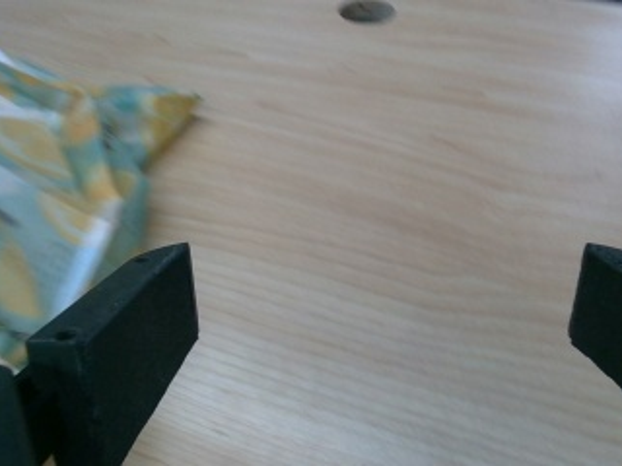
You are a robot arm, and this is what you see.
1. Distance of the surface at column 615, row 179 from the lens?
218 mm
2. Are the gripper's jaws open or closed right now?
They are open.
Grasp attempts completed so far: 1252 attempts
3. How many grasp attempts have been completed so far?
1252 attempts
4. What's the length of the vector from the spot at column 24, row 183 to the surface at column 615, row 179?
301 mm
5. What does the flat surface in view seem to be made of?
It seems to be made of light-coloured wood or a wood-look laminate.
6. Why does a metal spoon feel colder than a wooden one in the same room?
Metal conducts heat away from your hand faster than wood does.
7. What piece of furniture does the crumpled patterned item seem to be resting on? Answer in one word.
Table
